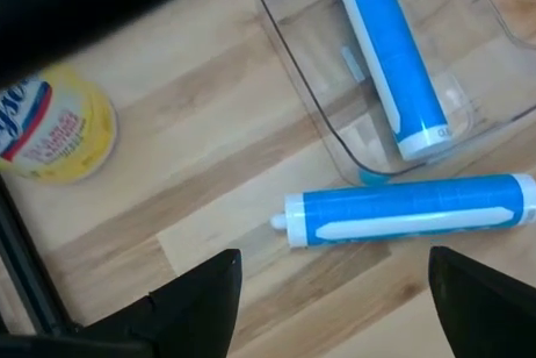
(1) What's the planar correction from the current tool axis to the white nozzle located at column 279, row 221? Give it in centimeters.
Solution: Left 3 centimeters / down 8 centimeters
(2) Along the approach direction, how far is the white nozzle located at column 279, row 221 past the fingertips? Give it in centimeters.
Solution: Roughly 22 centimeters
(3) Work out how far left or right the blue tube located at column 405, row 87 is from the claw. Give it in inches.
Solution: Right 3 inches
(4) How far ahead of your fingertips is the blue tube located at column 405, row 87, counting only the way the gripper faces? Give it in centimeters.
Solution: Roughly 25 centimeters
